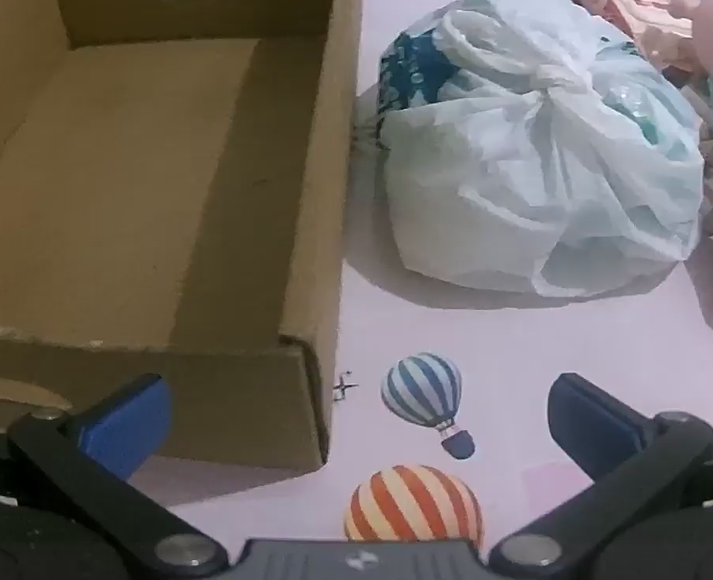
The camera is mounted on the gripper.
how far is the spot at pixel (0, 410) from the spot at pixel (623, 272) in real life approx 344 millimetres
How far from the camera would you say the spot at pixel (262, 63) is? About 464 millimetres from the camera.
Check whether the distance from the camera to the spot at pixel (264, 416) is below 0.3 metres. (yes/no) Yes
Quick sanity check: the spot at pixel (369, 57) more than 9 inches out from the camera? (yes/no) Yes
